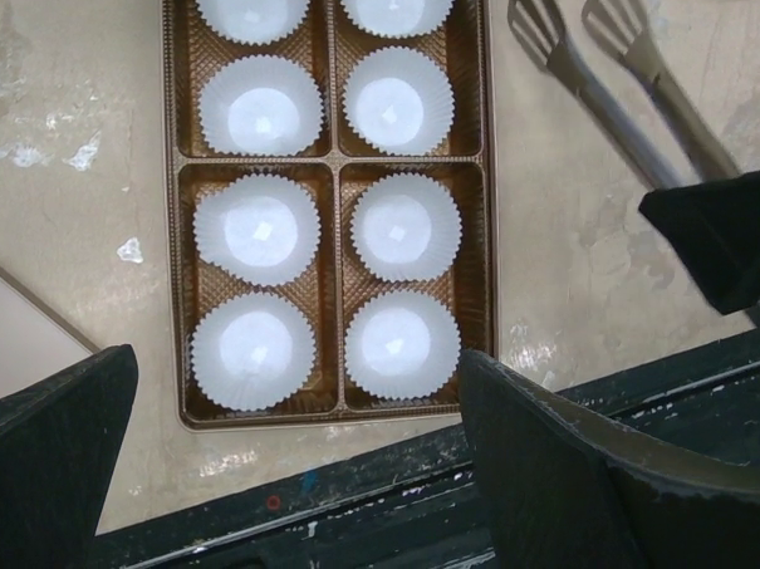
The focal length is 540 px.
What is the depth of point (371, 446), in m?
0.387
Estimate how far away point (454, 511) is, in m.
0.392
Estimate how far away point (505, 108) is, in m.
0.394
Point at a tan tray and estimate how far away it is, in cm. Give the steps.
Location: (339, 166)
Edges: (168, 198), (492, 191)
Span in pixels = √((492 - 168)² + (198 - 191)²) = 324 px
Physical span ≈ 20.0 cm
Distance = focal length × physical span / span in pixels = 540 × 20.0 / 324 = 33.3 cm
